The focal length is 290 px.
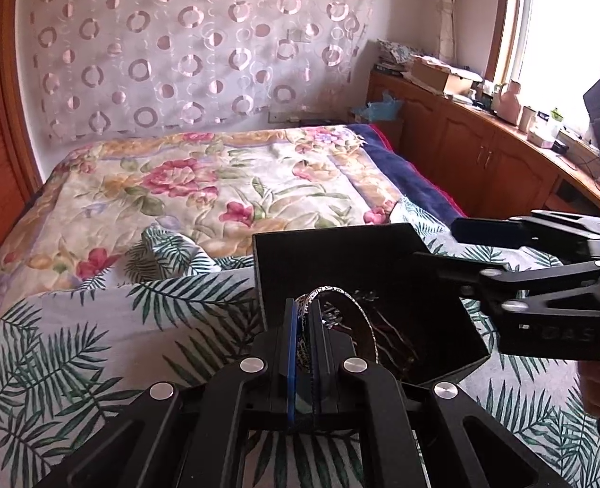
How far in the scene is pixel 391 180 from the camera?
100.1 centimetres

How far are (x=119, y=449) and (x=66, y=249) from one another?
2.422 ft

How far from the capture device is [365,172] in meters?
1.012

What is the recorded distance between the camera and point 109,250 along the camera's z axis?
0.605 metres

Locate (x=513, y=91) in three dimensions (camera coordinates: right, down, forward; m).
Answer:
(1.121, -0.788, 1.056)

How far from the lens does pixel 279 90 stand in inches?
68.96

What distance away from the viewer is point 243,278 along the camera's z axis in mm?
244

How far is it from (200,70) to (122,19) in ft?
2.115

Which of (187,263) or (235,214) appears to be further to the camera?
(235,214)

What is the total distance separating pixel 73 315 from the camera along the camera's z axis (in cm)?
19.0

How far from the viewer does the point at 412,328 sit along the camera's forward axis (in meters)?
0.203

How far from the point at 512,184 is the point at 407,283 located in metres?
1.259

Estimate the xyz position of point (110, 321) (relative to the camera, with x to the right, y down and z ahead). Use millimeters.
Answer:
(-155, 64, 195)

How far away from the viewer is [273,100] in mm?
1792

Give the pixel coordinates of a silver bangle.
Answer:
[362, 316]

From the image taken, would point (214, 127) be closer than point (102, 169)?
No

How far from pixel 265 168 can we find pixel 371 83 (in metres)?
1.438

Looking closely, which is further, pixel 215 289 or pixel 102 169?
pixel 102 169
